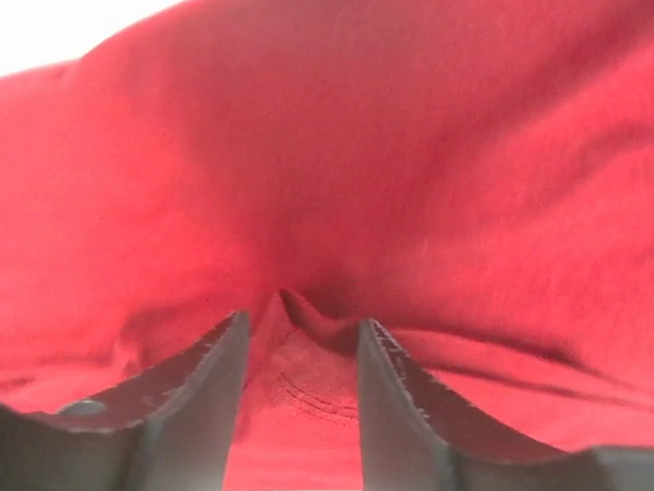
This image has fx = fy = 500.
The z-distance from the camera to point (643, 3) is 12.3 cm.
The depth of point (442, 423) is 7.9 cm.
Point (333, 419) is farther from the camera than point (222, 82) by 6.7 cm.
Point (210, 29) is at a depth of 13.8 cm.
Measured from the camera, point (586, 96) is 14.1 cm away.
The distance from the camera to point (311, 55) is 14.2 cm.
